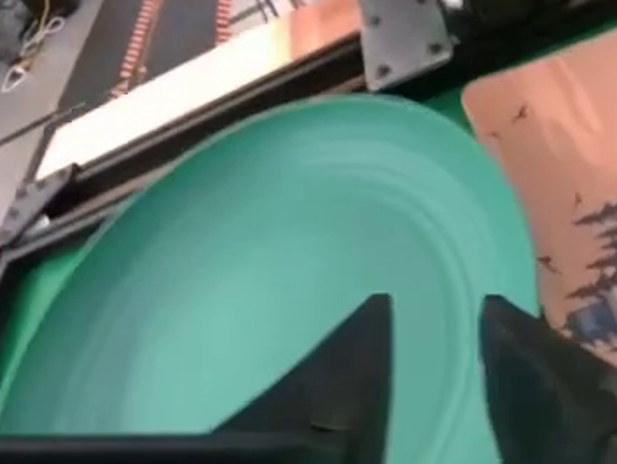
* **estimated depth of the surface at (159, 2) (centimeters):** 310
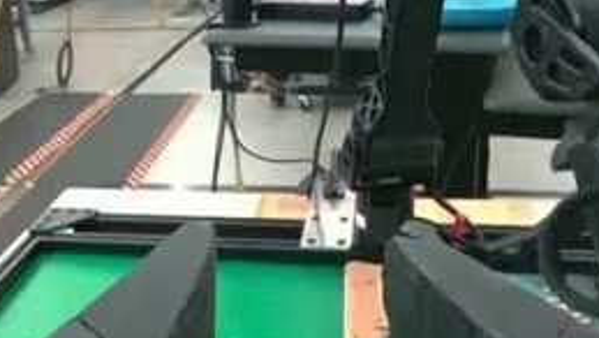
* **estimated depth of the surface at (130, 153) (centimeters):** 345
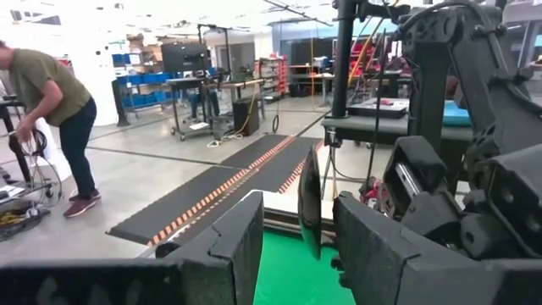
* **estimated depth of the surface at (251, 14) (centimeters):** 542
